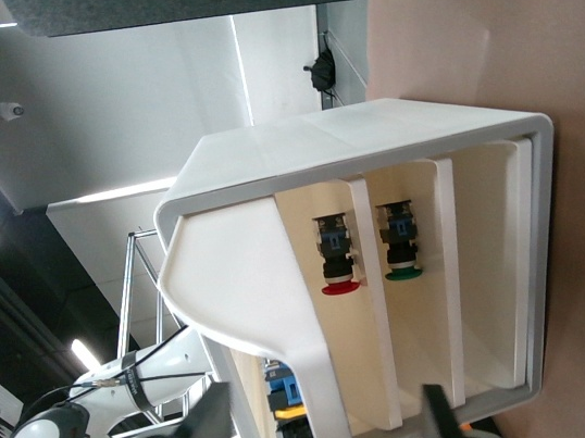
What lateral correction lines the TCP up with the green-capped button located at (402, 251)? 0.061 m right.
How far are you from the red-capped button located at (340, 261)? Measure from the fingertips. About 0.258 m.
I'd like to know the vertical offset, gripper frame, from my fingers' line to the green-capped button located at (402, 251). 0.043 m up.
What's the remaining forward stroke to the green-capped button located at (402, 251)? About 0.265 m.
